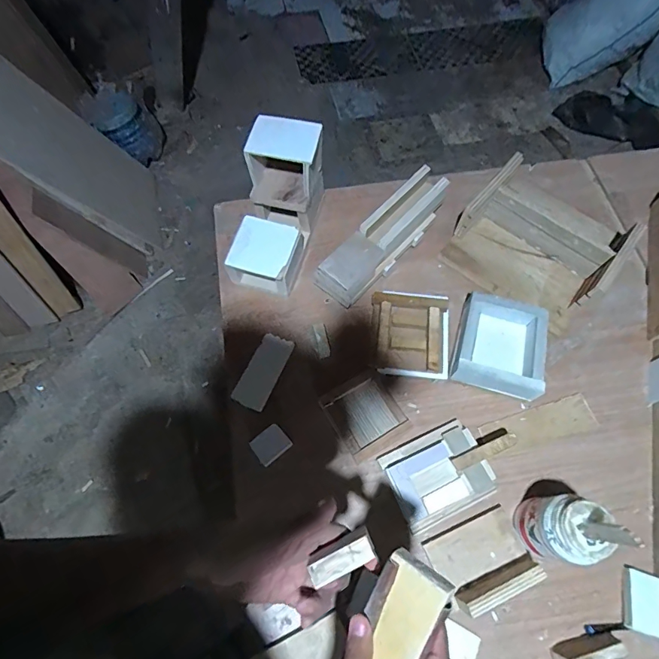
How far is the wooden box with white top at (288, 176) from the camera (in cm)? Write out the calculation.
Opposite edges: (306, 120), (306, 238)
True span: about 20.8 cm
Span in the image = 238 - 120 = 118 px
Focal length: about 420 px
Depth = focal length * true span / span in the image = 420 * 20.8 / 118 = 74.0 cm
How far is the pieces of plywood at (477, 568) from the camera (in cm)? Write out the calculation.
Opposite edges: (431, 565), (509, 520)
True span: about 12.0 cm
Span in the image = sqrt((509 - 431)^2 + (565 - 520)^2) = 90 px
Depth = focal length * true span / span in the image = 420 * 12.0 / 90 = 56.0 cm
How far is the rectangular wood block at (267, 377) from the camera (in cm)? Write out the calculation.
Opposite edges: (280, 337), (244, 407)
True span: about 12.6 cm
Span in the image = sqrt((280 - 244)^2 + (407 - 337)^2) = 79 px
Depth = focal length * true span / span in the image = 420 * 12.6 / 79 = 67.0 cm
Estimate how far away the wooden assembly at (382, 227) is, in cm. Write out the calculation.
Opposite edges: (325, 293), (446, 178)
True span: about 30.3 cm
Span in the image = sqrt((446 - 325)^2 + (293 - 178)^2) = 167 px
Depth = focal length * true span / span in the image = 420 * 30.3 / 167 = 76.2 cm
